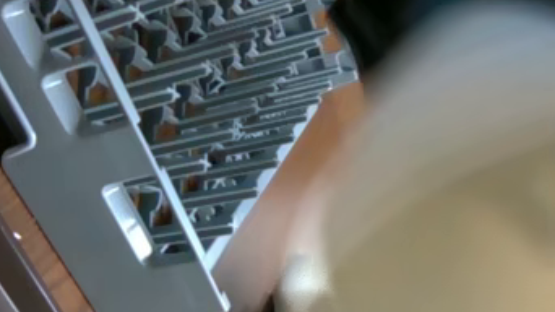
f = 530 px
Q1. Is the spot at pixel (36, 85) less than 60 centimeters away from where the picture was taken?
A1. Yes.

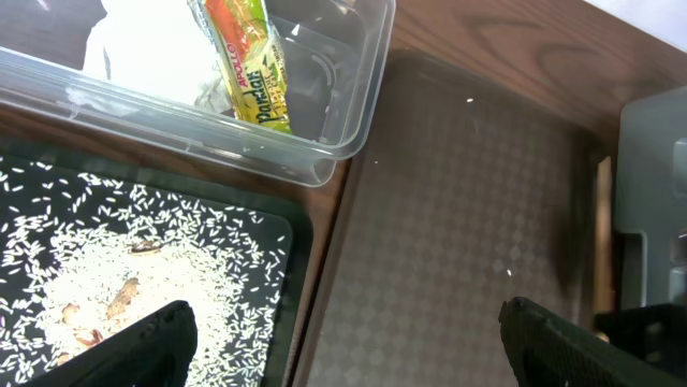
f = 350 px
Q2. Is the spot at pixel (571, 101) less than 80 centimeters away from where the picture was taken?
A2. Yes.

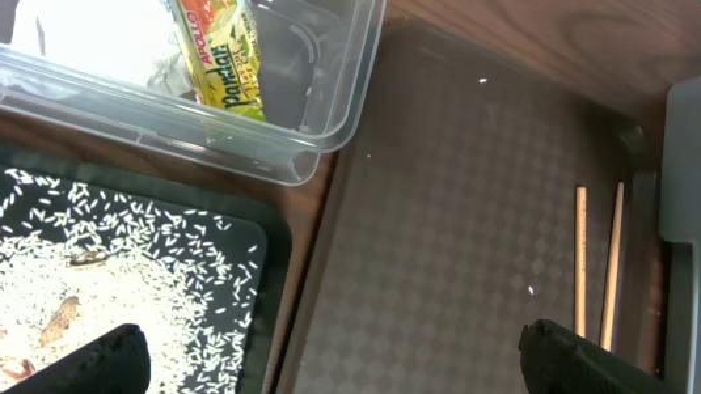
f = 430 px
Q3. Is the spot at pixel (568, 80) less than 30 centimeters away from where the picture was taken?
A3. No.

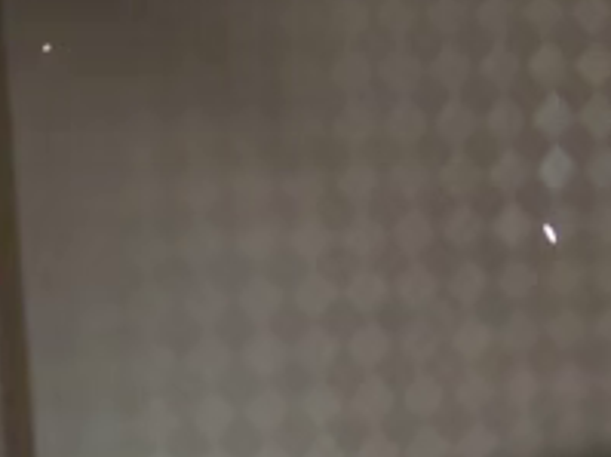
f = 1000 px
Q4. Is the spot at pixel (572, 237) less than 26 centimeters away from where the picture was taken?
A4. No.

